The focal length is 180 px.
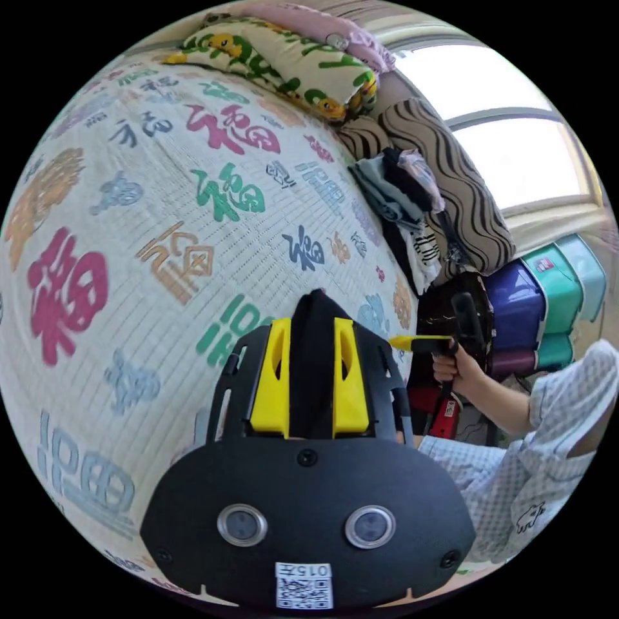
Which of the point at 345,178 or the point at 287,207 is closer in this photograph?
the point at 287,207

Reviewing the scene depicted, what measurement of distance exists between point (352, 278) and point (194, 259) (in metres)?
0.237

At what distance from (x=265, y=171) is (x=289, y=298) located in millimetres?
188

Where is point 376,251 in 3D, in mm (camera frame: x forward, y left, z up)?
(399, -154, 155)

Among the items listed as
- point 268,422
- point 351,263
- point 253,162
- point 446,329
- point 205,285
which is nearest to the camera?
point 268,422

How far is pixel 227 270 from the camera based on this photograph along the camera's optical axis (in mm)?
156

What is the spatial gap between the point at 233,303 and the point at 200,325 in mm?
37

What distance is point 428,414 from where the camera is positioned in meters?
0.708

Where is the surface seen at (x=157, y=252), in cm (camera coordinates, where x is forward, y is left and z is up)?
(11.4, 13.1, 5.4)

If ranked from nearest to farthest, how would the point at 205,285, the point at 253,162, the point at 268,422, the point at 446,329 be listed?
the point at 268,422 → the point at 205,285 → the point at 253,162 → the point at 446,329

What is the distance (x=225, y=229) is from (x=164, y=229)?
6.1 centimetres

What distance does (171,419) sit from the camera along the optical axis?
103 millimetres

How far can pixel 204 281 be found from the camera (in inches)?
5.52

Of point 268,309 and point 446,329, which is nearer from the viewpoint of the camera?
point 268,309

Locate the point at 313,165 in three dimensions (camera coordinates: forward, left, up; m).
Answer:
(0.295, -0.003, 0.311)

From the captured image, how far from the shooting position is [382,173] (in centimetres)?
42.3

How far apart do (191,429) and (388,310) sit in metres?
0.400

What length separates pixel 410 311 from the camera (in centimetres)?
50.9

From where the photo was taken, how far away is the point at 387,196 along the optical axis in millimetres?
434

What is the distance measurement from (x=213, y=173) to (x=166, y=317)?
0.168 m

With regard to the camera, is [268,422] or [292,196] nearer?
[268,422]

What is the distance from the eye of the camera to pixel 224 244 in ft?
0.509

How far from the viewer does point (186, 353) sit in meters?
0.123
